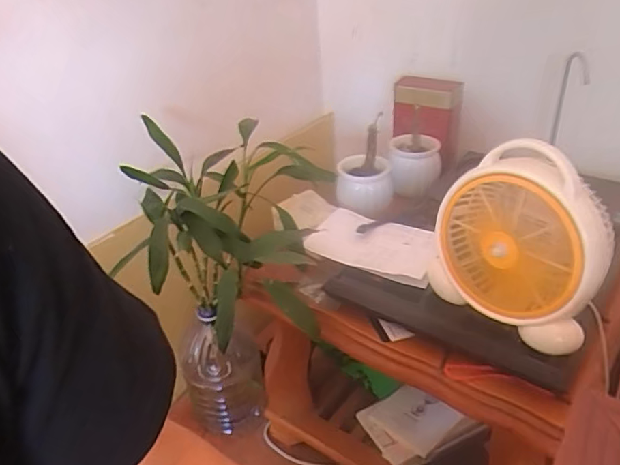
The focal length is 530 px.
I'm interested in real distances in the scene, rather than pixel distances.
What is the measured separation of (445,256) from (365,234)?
169 mm

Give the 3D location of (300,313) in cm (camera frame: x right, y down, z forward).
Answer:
(-1.4, 11.8, 76.7)

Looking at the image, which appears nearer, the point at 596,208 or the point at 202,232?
the point at 596,208

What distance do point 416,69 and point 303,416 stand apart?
0.867 m

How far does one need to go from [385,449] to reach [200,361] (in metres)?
0.404

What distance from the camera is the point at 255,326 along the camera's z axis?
127.6 cm

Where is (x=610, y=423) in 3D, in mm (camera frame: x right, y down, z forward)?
(207, 131, 362)

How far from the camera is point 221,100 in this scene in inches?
60.86

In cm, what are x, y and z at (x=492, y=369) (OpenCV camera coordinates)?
(24.3, 18.3, 70.0)

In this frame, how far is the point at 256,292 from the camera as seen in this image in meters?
0.897

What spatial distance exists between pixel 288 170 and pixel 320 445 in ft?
1.859

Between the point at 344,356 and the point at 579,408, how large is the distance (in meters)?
0.760

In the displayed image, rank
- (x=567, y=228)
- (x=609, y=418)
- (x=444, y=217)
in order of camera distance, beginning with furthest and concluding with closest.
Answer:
(x=444, y=217), (x=567, y=228), (x=609, y=418)

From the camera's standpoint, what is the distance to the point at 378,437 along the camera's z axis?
102.3 centimetres

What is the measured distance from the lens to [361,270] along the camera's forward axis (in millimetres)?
822

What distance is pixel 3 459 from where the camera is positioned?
0.767 ft

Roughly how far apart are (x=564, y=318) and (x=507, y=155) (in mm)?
210

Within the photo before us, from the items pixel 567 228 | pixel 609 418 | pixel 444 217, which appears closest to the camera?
pixel 609 418

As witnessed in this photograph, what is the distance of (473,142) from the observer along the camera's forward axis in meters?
1.303

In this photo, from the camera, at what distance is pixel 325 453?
106.6 centimetres

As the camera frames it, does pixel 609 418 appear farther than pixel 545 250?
No

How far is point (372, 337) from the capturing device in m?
0.792

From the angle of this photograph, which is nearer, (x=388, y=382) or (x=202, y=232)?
(x=202, y=232)
